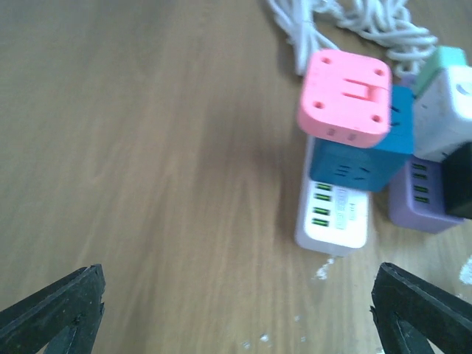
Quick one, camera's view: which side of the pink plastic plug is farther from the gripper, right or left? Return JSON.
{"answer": "right"}
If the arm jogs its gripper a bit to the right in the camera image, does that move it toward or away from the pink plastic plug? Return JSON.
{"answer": "toward"}
